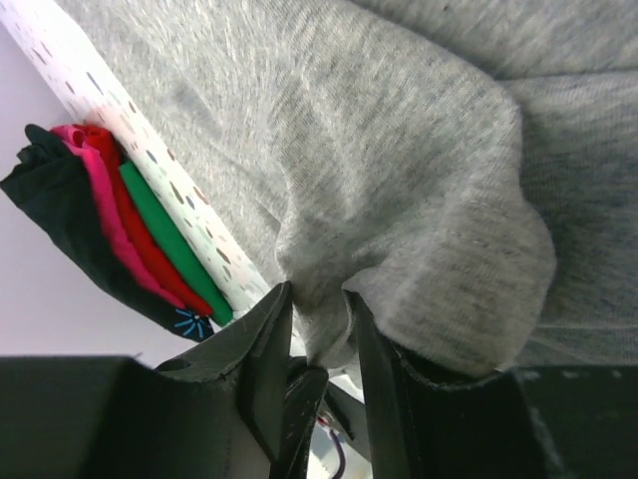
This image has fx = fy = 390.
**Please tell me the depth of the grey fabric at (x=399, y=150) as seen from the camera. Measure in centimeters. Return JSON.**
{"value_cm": 8.5}

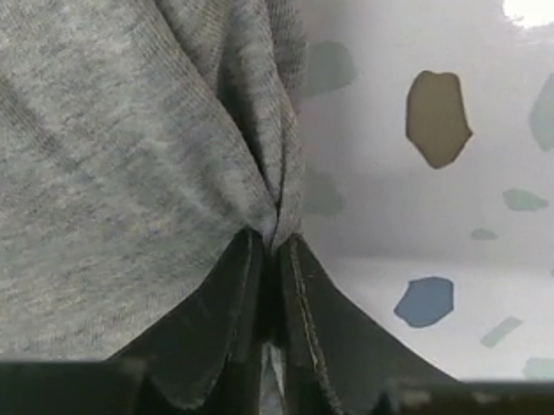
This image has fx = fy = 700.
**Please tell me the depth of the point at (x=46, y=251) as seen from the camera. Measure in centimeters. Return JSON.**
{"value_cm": 15.9}

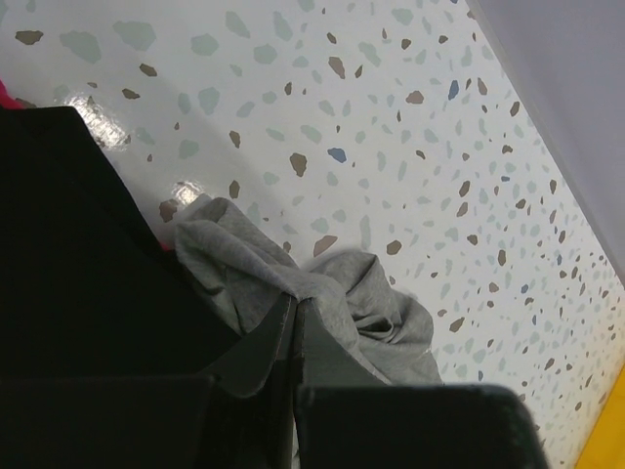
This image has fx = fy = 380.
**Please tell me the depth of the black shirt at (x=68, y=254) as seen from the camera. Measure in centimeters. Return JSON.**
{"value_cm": 18.0}

